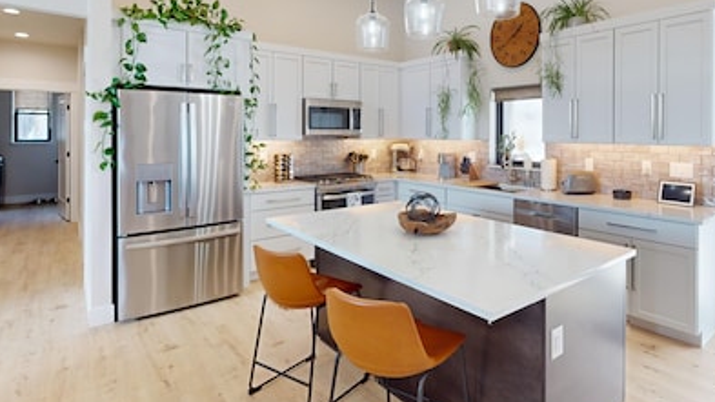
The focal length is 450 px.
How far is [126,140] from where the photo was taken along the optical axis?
12.3 feet

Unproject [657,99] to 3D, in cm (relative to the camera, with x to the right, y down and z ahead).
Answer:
(229, -77, 304)

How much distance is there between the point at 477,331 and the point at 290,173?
3.69 m

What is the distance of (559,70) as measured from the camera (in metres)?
3.73

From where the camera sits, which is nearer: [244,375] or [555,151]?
[244,375]

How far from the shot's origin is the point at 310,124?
16.8 ft

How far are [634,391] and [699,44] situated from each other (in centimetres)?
238

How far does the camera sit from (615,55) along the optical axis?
3.27 meters

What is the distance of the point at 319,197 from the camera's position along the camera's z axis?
4933 mm

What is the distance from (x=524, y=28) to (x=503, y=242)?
10.1 ft

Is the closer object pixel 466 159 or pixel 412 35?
pixel 412 35

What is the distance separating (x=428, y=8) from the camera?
8.11 feet

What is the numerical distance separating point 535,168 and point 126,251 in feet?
12.4

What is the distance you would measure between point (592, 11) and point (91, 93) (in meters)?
4.25

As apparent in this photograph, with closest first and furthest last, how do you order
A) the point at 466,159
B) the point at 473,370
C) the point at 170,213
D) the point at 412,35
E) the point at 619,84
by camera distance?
the point at 473,370 → the point at 412,35 → the point at 619,84 → the point at 170,213 → the point at 466,159

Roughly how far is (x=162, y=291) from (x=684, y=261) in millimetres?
4000

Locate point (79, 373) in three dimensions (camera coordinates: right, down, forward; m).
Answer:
(-1.67, 1.05, 3.12)

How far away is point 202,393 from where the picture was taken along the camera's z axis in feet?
9.14

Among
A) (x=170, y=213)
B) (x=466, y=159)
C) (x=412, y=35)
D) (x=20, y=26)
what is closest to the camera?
(x=412, y=35)

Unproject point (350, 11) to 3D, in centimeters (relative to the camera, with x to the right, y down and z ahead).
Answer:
(-5, -249, 578)

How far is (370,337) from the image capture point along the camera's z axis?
1.72 meters

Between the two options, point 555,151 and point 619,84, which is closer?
point 619,84

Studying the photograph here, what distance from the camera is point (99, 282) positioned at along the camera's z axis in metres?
3.86
